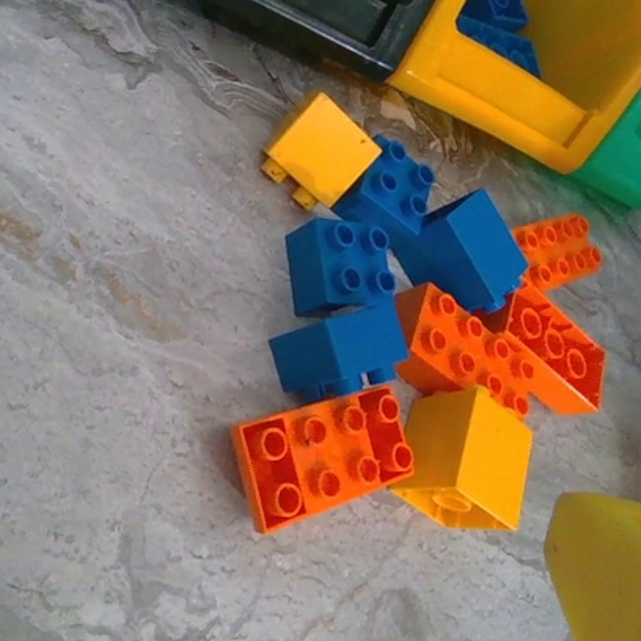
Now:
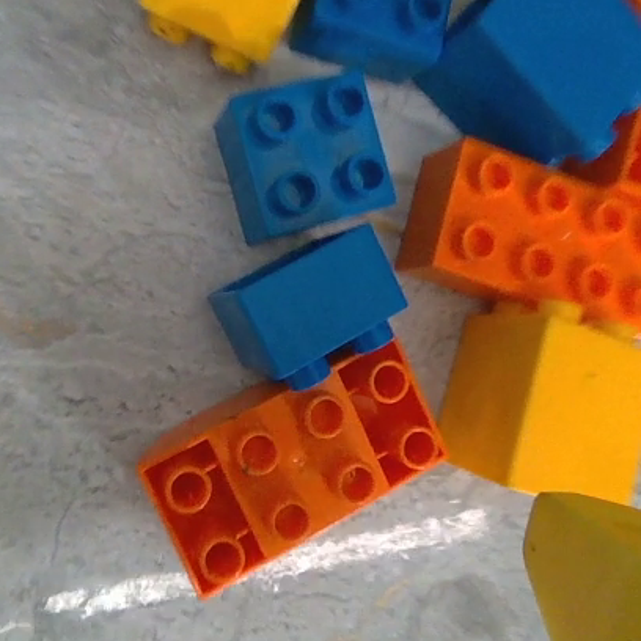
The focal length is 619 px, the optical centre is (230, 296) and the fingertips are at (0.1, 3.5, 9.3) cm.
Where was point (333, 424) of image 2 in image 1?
[358, 425]
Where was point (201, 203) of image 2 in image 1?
[272, 280]
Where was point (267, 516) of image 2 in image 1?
[315, 478]
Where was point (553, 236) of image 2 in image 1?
[473, 350]
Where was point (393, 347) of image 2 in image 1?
[389, 391]
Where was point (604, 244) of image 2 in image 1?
[497, 363]
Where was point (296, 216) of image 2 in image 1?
[346, 294]
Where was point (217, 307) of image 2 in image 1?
[276, 347]
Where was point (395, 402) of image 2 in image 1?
[392, 423]
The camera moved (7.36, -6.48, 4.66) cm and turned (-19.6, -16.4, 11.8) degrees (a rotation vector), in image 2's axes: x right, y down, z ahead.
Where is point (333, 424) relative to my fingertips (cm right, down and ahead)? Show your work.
Match in image 1: (358, 425)
Lens distortion: small
Corrected for the turn = (358, 425) rotated by (19.6, 16.4, -11.8) degrees = (564, 161)
Parallax in y = 161 - 424 = -263 px
Pixels from centre = 161 - 296 = -135 px
Depth = (focal length × move down - pixels from centre × move ahead) / parallax = (619 × (-6.48) - (-135) × 4.66) / (-263) = (-4011.12 - (-629.1)) / (-263) = -3382.02 / (-263) = 12.9 cm
Right of the camera = (x - centre x) × depth / focal length = (333 - 230) × 12.9 / 619 = 2.1 cm
Down from the camera = (y - centre y) × depth / focal length = (424 - 296) × 12.9 / 619 = 2.7 cm
From the fingertips = (right, down, depth) - fingertips = (2.1, 2.7, 12.9) - (0.1, 3.5, 9.3) = (2.0, -0.8, 3.6) cm
Between the fingers? no
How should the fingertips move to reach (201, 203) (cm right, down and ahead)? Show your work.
Match in image 1: (272, 280)
Lens distortion: small
Corrected for the turn = (272, 280) rotated by (19.6, 16.4, -11.8) degrees = (441, 19)
Parallax in x = 441 - 201 = 240 px
Pixels from centre = 441 - 230 = 211 px
Depth = (focal length × move right - pixels from centre × move ahead) / parallax = (619 × 7.36 - 211 × 4.66) / 240 = (4555.84 - 983.26) / 240 = 3572.58 / 240 = 14.9 cm
Right of the camera = (x - centre x) × depth / focal length = (201 - 230) × 14.9 / 619 = -0.7 cm
Down from the camera = (y - centre y) × depth / focal length = (203 - 296) × 14.9 / 619 = -2.2 cm
From the fingertips = (right, down, depth) - fingertips = (-0.7, -2.2, 14.9) - (0.1, 3.5, 9.3) = (-0.8, -5.7, 5.6) cm
Between the fingers? no
